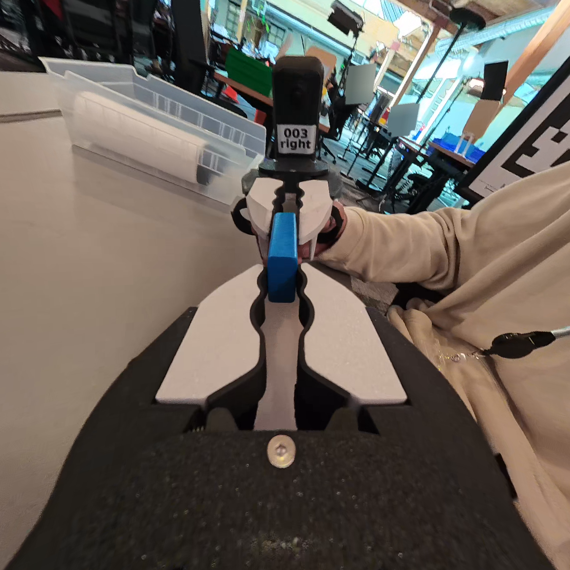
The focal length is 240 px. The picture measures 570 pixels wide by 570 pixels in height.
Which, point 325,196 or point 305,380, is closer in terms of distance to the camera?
point 305,380

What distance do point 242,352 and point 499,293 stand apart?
1.251 ft

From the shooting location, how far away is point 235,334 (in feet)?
0.268

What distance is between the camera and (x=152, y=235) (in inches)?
11.95

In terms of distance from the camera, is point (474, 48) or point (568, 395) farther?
point (474, 48)

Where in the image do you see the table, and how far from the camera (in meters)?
(92, 246), 0.258 meters

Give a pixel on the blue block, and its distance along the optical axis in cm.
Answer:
(282, 265), 11.6 cm

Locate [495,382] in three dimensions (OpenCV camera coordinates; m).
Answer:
(0.254, 0.117, 0.288)

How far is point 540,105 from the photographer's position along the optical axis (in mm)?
507

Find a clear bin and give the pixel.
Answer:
[154,123]

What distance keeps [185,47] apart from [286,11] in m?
5.254

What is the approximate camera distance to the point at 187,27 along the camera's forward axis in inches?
62.20

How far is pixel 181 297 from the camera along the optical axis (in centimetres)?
25.3

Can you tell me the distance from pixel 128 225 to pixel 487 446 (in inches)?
14.34

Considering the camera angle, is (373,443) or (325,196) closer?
(373,443)

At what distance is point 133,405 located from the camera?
0.061 metres

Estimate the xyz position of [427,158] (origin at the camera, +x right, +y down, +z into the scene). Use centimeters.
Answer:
(149.1, -132.6, 251.0)

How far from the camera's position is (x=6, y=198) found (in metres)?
0.262

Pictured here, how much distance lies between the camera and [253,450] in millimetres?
49

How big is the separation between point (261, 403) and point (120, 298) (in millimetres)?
164
